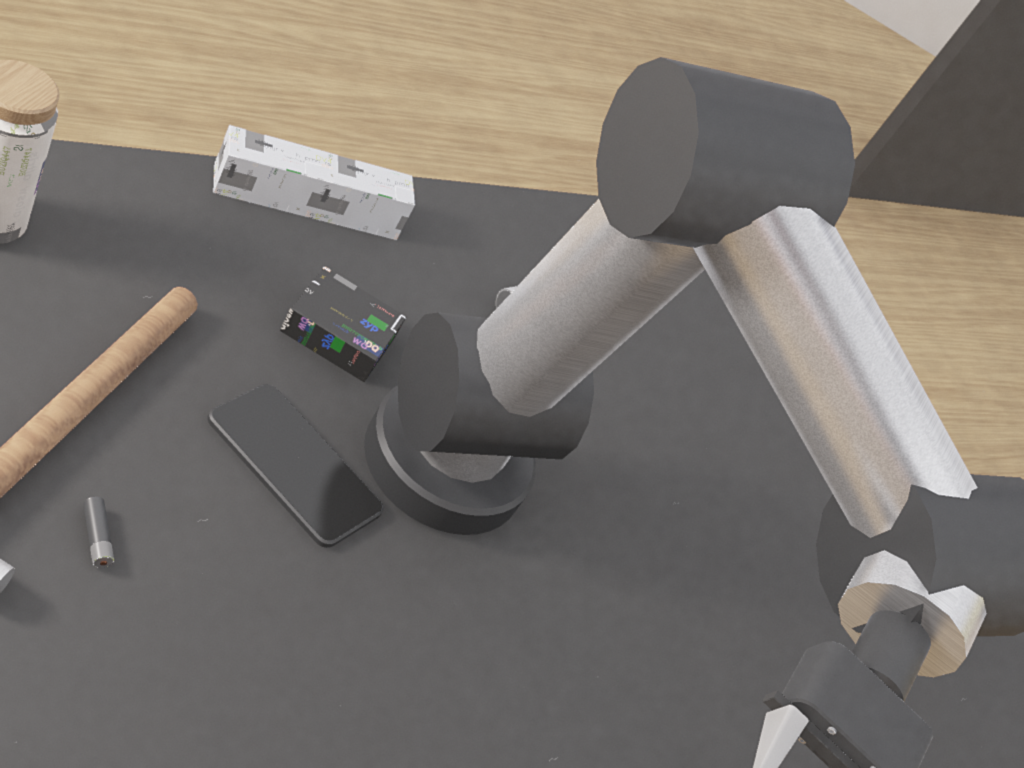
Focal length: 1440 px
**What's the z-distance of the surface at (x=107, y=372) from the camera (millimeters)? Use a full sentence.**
The surface at (x=107, y=372) has a depth from the camera of 1066 millimeters.

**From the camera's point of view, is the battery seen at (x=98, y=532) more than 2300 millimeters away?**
nope

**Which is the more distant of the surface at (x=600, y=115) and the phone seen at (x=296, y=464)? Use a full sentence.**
Seen from the camera, of the surface at (x=600, y=115) and the phone seen at (x=296, y=464) the further one is the surface at (x=600, y=115).

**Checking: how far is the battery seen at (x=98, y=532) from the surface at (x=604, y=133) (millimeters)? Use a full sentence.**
A string stretched from the battery seen at (x=98, y=532) to the surface at (x=604, y=133) would measure 438 millimeters.

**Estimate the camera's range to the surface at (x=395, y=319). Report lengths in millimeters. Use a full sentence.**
In camera coordinates, the surface at (x=395, y=319) has a depth of 1230 millimeters.

